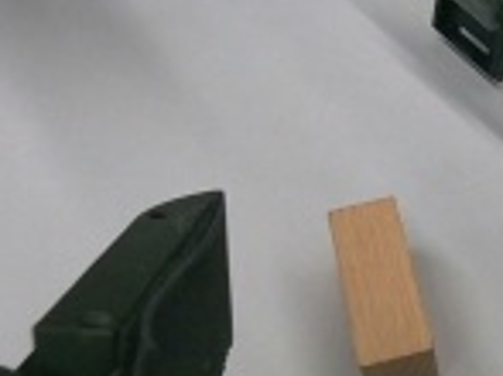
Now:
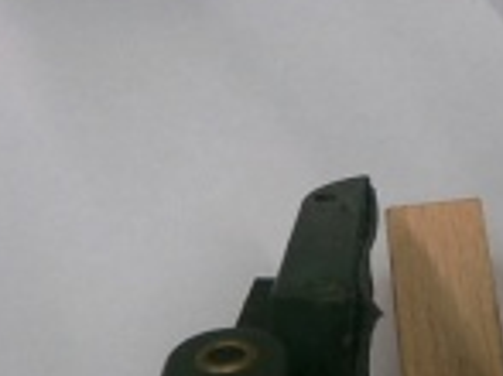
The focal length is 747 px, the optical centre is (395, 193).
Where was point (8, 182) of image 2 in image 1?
[41, 240]
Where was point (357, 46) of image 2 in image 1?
[300, 104]
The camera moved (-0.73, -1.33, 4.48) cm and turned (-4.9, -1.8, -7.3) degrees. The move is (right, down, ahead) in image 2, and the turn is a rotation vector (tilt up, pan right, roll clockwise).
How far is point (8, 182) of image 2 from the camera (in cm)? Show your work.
Same point in image 1: (41, 240)
Lens distortion: small
Without the rotation = (41, 240) rotated by (4.9, 1.8, 7.3) degrees = (70, 133)
Disparity in x = 70 − 8 = 62 px
Pixels from centre = 70 − 395 = -325 px
Depth = (focal length × move right − pixels from centre × move ahead) / disparity = (747 × (-0.73) − (-325) × 4.48) / 62 = (-545.31 − (-1456)) / 62 = 910.69 / 62 = 14.7 cm
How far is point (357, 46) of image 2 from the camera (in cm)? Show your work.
Same point in image 1: (300, 104)
Lens distortion: small
Without the rotation = (300, 104) rotated by (4.9, 1.8, 7.3) degrees = (339, 29)
Disparity in x = 339 − 357 = -18 px
Pixels from centre = 339 − 395 = -56 px
Depth = (focal length × move right − pixels from centre × move ahead) / disparity = (747 × (-0.73) − (-56) × 4.48) / (-18) = (-545.31 − (-250.88)) / (-18) = -294.43 / (-18) = 16.4 cm
